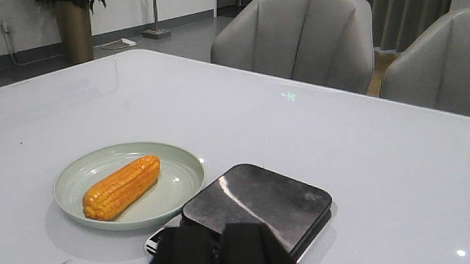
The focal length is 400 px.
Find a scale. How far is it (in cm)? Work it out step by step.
Pixel: (262, 202)
Edge pixels: (182, 208), (330, 215)
Span in the image = √((330 - 182)² + (215 - 208)²) = 148 px
True span ≈ 16.9 cm
Distance from the camera = focal length · true span / span in the image = 400 · 16.9 / 148 = 45.7 cm
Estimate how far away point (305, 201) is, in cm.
46.7
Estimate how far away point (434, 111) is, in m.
0.789
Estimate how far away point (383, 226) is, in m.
0.486
